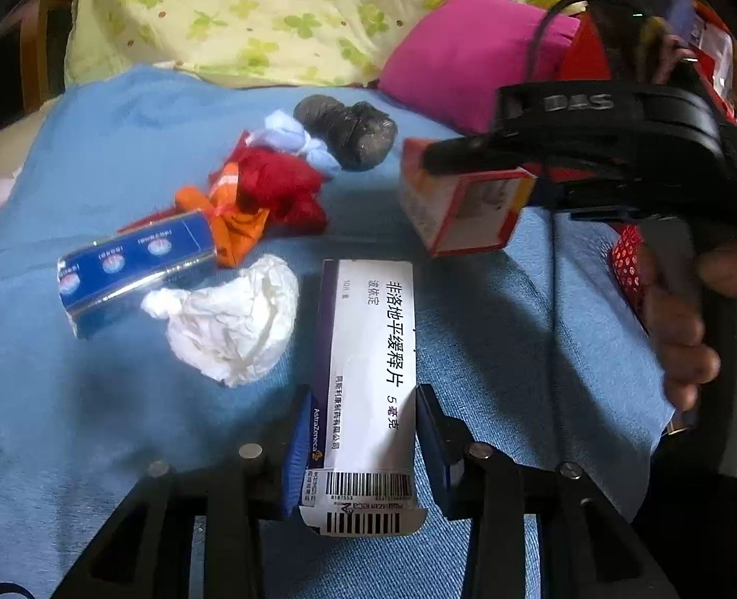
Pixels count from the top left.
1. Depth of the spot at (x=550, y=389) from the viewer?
approximately 15.3 cm
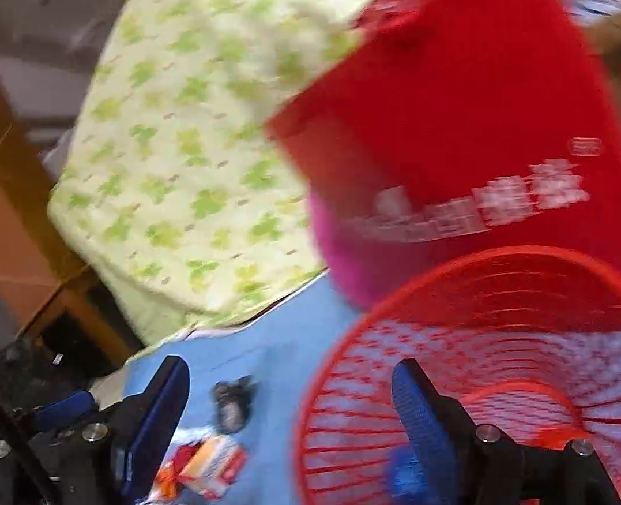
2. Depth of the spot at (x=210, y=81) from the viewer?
approximately 102.9 cm
